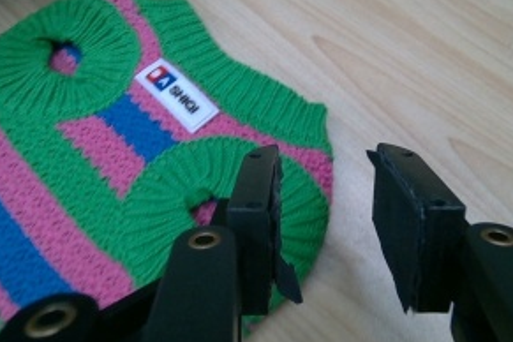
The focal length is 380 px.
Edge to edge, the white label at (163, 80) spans 0.6 in.
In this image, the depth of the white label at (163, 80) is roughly 6.3 in.
